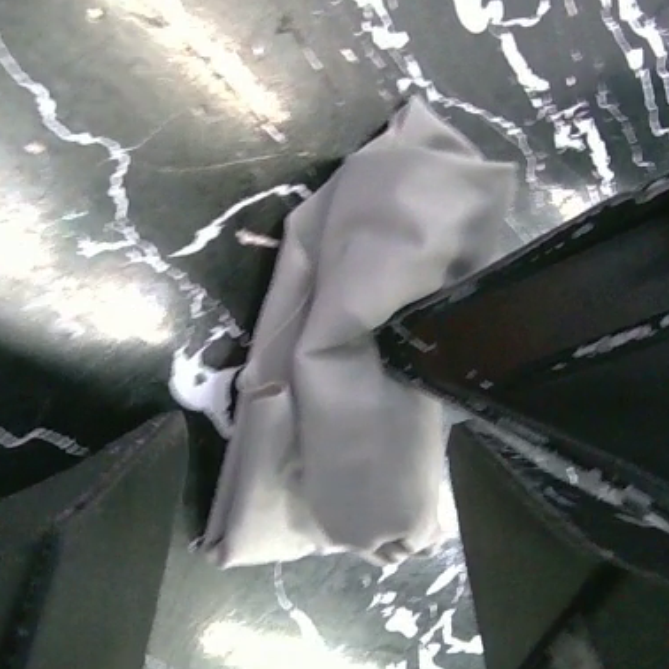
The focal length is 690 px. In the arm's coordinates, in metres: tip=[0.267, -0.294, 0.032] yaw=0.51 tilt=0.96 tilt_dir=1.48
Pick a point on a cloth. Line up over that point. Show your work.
Cloth: at (335, 464)
Spot straight below the gripper: (297, 431)
Gap right in the image: about 0.006 m
Gap up in the image: about -0.007 m
Image right, in the arm's axes = (cos(yaw), sin(yaw)) = (cos(0.51), sin(0.51)) = (0.873, 0.488)
Image up, in the arm's axes = (-sin(yaw), cos(yaw)) = (-0.488, 0.873)
Move = gap right * image right + gap up * image up = 0.006 * (0.873, 0.488) + (-0.007) * (-0.488, 0.873) = (0.009, -0.003) m
New position = tip + move = (0.267, -0.294) + (0.009, -0.003) = (0.276, -0.297) m
Distance to move = sqrt(0.009^2 + (-0.003)^2) = 0.009 m
Lined up before moving (within 0.02 m)? 0.009 < 0.02, so yes
